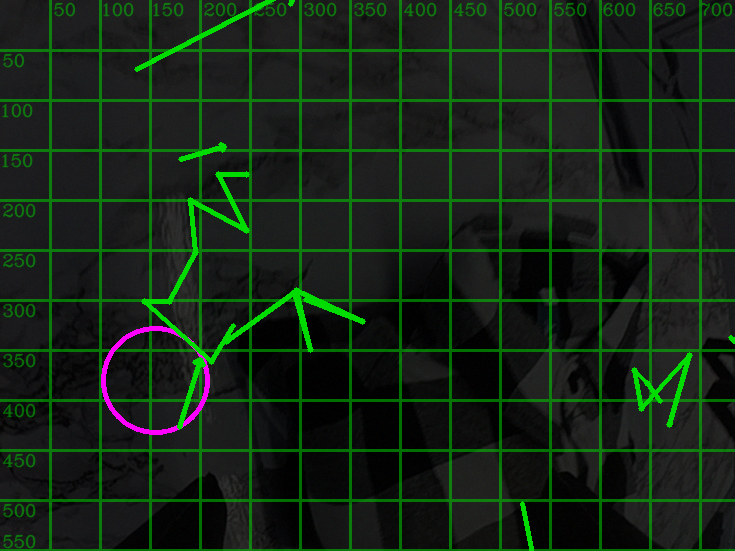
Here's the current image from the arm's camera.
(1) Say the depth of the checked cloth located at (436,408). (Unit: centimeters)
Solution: 17.3
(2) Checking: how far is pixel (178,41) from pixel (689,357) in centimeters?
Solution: 52.8
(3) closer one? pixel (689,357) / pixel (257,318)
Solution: pixel (257,318)
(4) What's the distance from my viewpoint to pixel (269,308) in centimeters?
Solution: 18.5
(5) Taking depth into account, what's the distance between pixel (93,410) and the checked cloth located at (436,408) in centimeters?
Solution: 13.8
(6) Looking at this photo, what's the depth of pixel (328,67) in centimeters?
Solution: 21.5
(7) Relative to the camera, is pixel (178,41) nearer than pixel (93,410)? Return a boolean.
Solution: false
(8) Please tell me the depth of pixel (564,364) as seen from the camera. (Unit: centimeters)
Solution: 20.5
